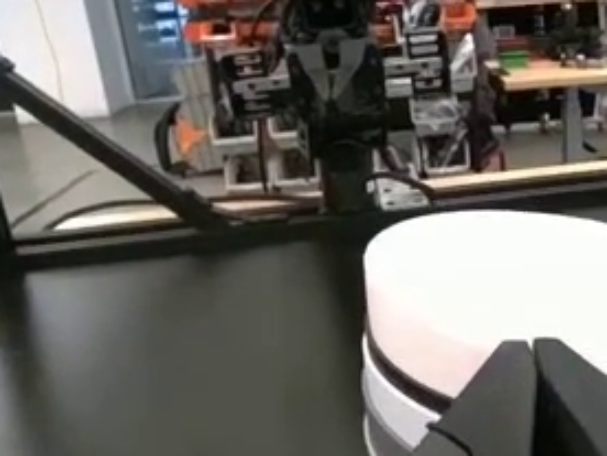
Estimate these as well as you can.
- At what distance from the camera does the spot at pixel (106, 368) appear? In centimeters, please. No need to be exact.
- 52 cm
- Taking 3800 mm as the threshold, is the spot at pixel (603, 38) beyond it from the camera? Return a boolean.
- false
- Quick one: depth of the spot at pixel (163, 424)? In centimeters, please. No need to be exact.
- 44 cm
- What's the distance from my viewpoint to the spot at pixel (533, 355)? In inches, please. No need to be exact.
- 4 in
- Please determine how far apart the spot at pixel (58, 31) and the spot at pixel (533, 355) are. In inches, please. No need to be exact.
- 216 in
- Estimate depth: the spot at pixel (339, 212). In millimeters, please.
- 741 mm
